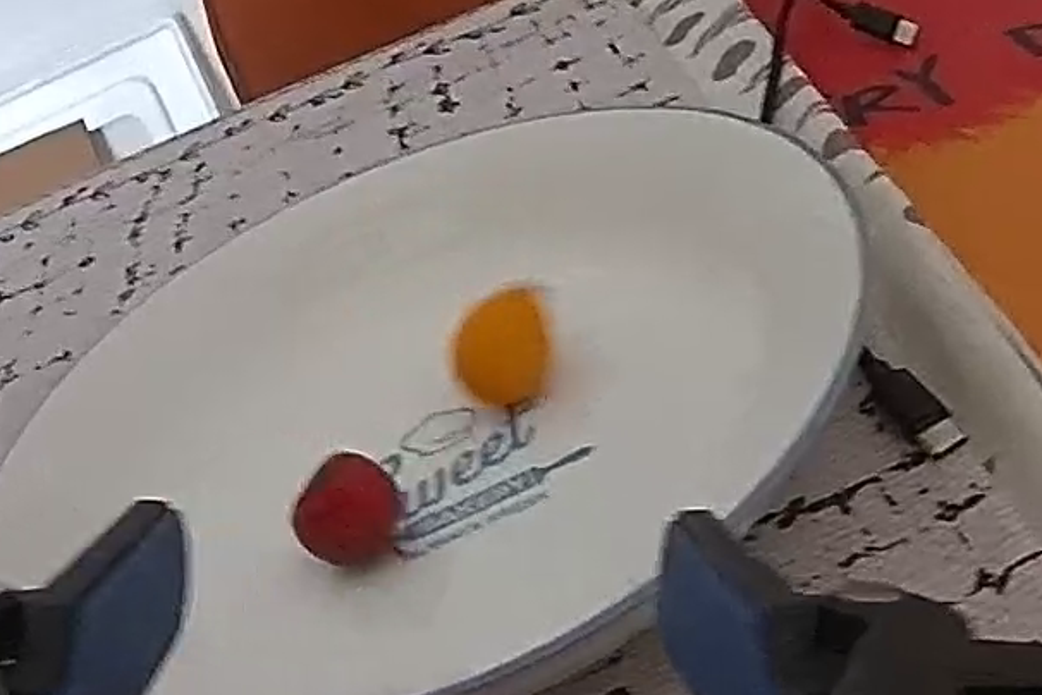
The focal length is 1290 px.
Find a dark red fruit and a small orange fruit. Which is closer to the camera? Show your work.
Dark red fruit: at (346, 513), depth ≈ 25.9 cm
Small orange fruit: at (499, 358), depth ≈ 29.2 cm
Depths: 25.9 < 29.2
Closer to the camera: dark red fruit
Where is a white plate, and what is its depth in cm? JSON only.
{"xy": [690, 248], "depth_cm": 29.6}
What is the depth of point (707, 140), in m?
0.303
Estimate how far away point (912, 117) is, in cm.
35.6
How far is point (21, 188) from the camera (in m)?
1.821
